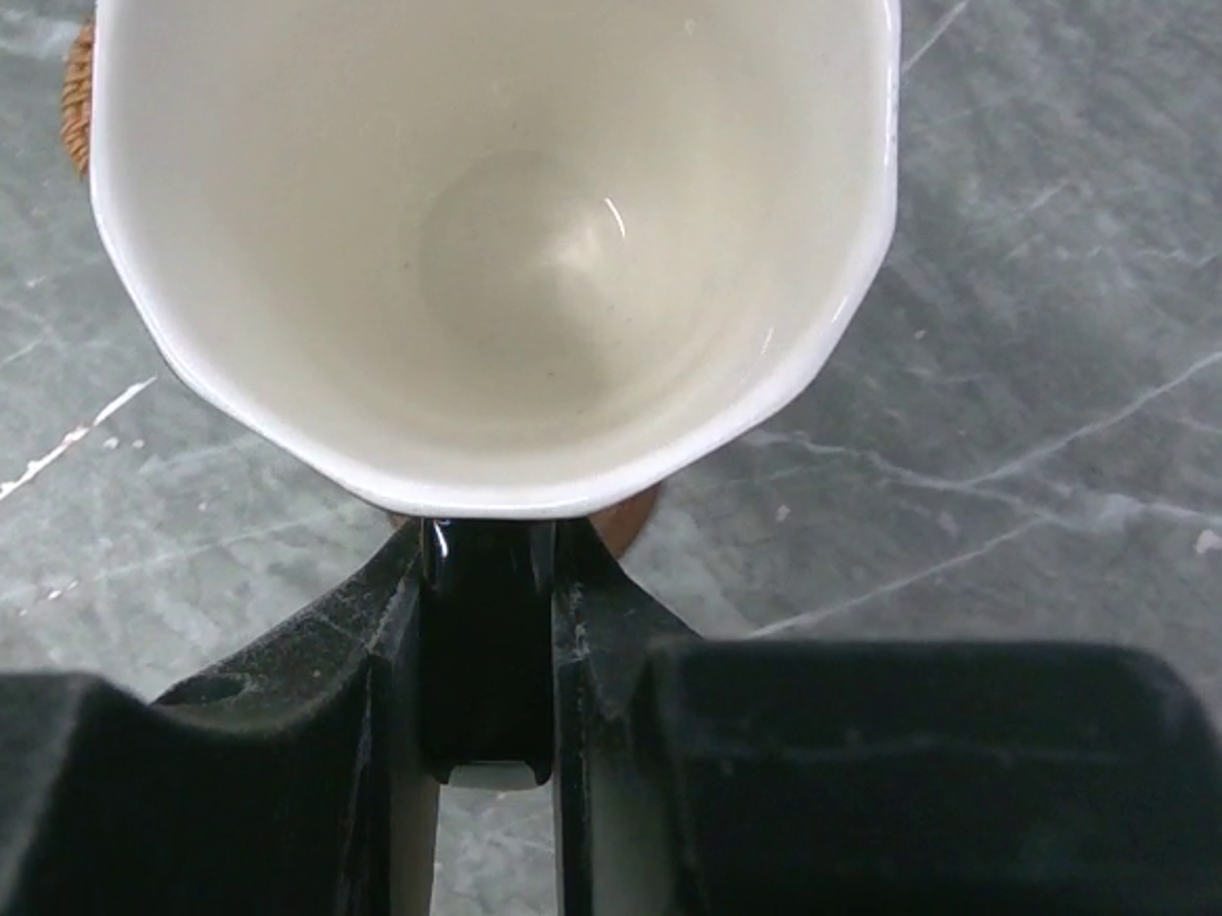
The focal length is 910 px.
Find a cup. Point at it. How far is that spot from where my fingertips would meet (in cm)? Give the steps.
Where the fingertips would meet: at (505, 523), depth ≈ 14.9 cm
Cup: at (495, 135), depth ≈ 14.7 cm
Forward = object depth − fingertip depth = 14.7 − 14.9 = -0.2 cm
Right of the fingertips ≈ -0.2 cm
Down from the fingertips ≈ -6.3 cm
Distance = √(forward² + right² + down²) = √((-0.2)² + (-0.2)² + (-6.3)²) = 6.3 cm
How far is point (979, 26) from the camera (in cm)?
31.2
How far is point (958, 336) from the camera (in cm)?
30.0
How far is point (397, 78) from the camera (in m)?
0.128
